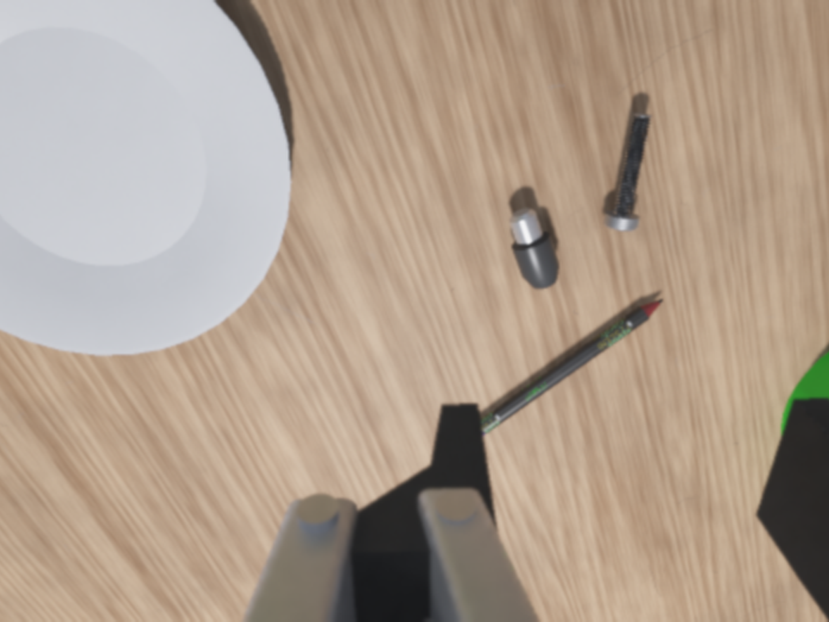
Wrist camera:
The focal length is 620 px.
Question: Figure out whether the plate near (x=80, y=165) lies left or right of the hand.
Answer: left

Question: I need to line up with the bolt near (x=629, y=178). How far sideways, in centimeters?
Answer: 6.1 cm right

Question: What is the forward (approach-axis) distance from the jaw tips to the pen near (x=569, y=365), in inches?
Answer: 7.3 in

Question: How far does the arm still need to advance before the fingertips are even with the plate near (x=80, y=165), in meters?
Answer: 0.190 m

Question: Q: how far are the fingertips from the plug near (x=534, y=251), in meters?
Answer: 0.182 m

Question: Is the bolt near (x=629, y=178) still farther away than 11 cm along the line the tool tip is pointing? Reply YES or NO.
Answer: YES

